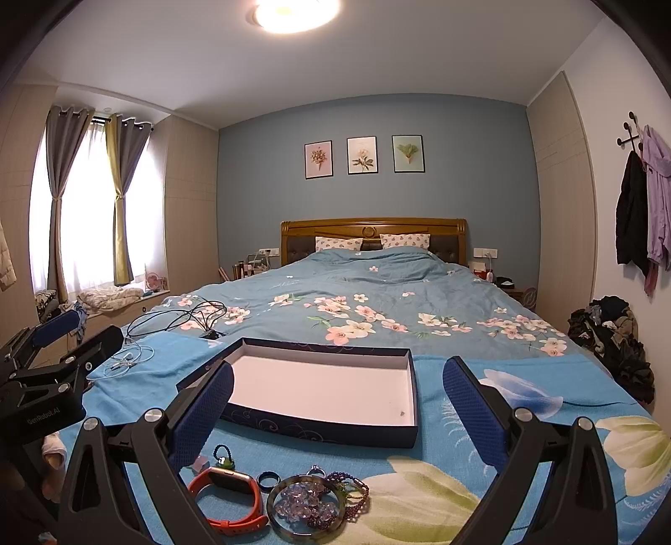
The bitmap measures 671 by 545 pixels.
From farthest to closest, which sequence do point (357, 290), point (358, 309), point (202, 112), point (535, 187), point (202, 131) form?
1. point (202, 131)
2. point (202, 112)
3. point (535, 187)
4. point (357, 290)
5. point (358, 309)

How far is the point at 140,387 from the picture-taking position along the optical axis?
294 millimetres

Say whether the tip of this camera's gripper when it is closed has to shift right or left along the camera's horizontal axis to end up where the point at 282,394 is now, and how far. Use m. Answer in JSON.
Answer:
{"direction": "left", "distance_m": 0.075}

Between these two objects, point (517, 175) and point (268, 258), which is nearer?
point (517, 175)

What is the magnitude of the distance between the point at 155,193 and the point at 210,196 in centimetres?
74.6

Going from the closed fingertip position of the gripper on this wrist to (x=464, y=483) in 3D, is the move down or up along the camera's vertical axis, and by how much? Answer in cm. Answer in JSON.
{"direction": "down", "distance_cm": 13.6}

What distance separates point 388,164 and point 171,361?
238.8 cm

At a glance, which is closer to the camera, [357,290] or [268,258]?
[357,290]

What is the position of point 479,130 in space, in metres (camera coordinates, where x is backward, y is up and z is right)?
(-1.880, 1.567, 1.391)

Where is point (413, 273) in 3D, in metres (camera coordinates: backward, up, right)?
(-1.717, 0.114, 0.523)

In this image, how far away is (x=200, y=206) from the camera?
8.307ft

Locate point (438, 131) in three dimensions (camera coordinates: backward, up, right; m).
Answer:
(-2.004, 1.530, 0.973)

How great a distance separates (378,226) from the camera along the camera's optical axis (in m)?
2.290

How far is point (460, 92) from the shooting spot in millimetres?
1794

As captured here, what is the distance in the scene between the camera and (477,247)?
2.153 m

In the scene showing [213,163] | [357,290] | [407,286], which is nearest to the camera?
[357,290]

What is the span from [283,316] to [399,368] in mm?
459

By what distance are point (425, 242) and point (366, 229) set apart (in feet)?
1.847

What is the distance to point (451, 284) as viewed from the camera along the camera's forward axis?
139.5 centimetres

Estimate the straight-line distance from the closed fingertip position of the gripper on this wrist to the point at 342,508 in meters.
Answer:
0.137

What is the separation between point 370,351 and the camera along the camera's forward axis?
40.2cm

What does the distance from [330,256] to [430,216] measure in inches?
39.82

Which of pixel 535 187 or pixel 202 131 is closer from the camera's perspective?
pixel 535 187

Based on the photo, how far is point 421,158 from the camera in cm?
211.5

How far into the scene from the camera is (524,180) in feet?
6.098

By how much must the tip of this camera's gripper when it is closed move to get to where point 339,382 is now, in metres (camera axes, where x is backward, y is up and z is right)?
(-0.226, -0.096, 0.002)

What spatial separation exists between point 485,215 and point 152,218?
10.871ft
